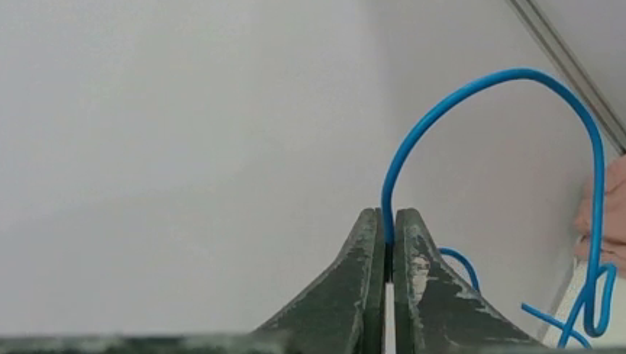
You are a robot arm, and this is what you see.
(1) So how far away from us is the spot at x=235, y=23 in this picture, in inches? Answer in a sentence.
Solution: The estimated depth of the spot at x=235, y=23 from the camera is 31.1 inches.
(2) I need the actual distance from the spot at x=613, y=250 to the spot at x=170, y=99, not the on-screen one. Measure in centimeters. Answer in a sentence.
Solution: The distance separating the spot at x=613, y=250 and the spot at x=170, y=99 is roughly 66.1 centimeters.
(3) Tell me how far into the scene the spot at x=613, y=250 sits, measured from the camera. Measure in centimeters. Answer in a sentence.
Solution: In camera coordinates, the spot at x=613, y=250 has a depth of 89.4 centimeters.
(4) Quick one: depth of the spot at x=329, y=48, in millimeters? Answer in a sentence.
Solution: The spot at x=329, y=48 appears at a camera distance of 845 millimeters.
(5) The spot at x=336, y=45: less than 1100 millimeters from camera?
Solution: yes
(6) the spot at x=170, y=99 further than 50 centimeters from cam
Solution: yes
